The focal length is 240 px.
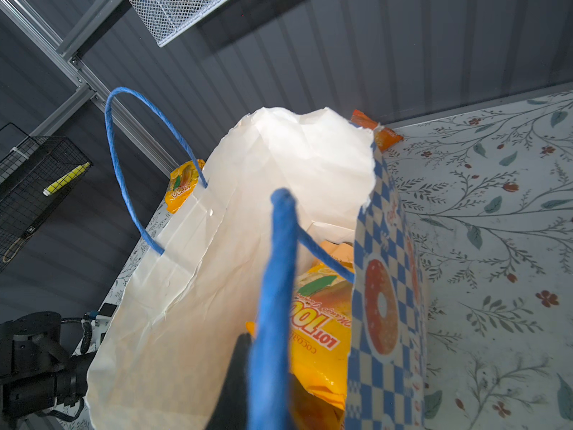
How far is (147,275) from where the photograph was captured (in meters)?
0.225

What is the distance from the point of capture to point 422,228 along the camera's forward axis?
40.9 cm

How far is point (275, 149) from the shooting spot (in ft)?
0.862

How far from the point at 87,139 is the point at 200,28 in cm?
47.2

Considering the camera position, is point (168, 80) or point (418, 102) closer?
point (418, 102)

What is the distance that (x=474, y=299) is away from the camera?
335 mm

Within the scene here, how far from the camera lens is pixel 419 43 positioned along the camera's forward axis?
0.456 metres

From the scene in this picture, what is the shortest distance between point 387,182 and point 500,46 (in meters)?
0.449

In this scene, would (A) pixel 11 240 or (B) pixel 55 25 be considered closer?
(A) pixel 11 240

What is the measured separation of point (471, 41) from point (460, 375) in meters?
0.474

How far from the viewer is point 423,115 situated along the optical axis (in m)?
0.562

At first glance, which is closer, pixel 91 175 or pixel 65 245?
pixel 65 245

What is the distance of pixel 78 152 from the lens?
0.620 m

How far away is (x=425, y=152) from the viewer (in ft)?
1.584

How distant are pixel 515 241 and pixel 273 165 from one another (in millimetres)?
325

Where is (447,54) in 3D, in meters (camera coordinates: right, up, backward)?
(0.279, 0.265, -0.464)

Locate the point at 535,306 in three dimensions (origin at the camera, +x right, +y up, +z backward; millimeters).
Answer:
(271, -94, -313)
